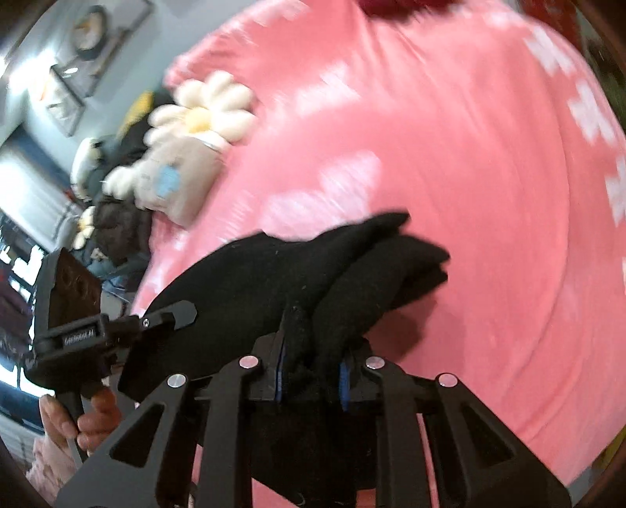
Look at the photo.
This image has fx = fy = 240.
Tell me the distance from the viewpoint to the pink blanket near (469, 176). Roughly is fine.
30 cm
